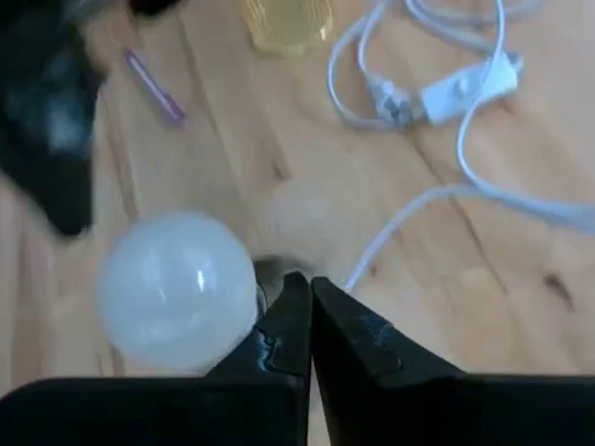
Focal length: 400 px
Is the camera closer to the spot at pixel (165, 138) than to the spot at pixel (389, 361)? Yes or no? Answer: No
Is the camera closer to the spot at pixel (215, 93) than to the spot at pixel (305, 357)? Yes or no? Answer: No
Is the camera closer to the spot at pixel (362, 233) than to the spot at pixel (180, 129)? Yes or no? Answer: Yes
Give me the range from the camera to the spot at pixel (73, 280). Give it in cm. Tell me briefly. Answer: The z-distance from the camera to the spot at pixel (73, 280) is 31.8cm.
